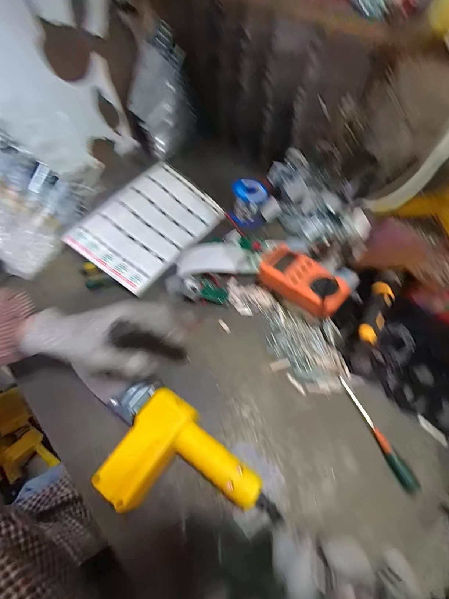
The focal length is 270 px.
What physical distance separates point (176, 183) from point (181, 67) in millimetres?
243

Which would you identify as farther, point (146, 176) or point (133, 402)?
point (146, 176)

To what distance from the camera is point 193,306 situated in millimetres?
437

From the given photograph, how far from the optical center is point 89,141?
0.635 meters

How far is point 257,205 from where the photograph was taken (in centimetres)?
52.7

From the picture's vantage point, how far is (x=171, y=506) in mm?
307

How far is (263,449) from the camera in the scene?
0.340 m

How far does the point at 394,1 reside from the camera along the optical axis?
0.270 m

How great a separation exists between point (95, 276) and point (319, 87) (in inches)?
20.39

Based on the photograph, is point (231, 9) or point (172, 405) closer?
point (172, 405)

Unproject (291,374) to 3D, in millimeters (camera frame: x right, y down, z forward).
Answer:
(95, 107, 392)

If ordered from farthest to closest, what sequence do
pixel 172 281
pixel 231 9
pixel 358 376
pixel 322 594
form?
pixel 231 9 → pixel 172 281 → pixel 358 376 → pixel 322 594

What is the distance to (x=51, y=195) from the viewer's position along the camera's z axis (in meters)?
0.452

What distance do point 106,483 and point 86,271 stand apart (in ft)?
1.032

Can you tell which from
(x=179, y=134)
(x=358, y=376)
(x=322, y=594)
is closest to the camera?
(x=322, y=594)

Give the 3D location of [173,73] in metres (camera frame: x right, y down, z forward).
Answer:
(-0.105, -0.469, 0.569)

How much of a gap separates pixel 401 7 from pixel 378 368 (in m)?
0.406

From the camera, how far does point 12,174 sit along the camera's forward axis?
401 mm

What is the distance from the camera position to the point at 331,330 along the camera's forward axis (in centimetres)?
41.2

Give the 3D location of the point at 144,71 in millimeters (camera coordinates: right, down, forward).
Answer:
(-156, -444, 533)

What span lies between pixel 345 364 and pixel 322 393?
0.057 metres

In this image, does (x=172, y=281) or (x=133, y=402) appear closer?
(x=133, y=402)

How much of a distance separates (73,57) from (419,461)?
0.922 m
